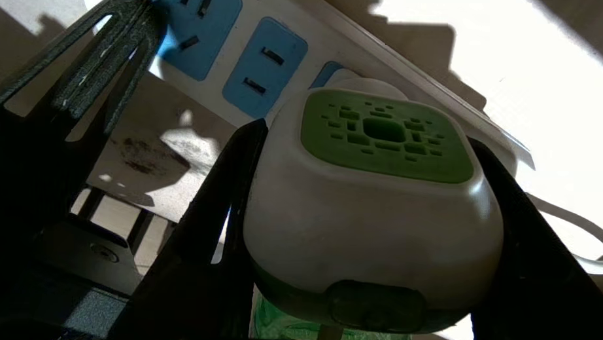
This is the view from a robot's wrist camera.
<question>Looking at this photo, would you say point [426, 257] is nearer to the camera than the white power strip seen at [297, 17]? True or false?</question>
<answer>True.</answer>
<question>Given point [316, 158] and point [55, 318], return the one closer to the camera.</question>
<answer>That's point [316, 158].</answer>
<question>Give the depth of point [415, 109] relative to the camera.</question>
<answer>Estimated at 9.6 cm.</answer>
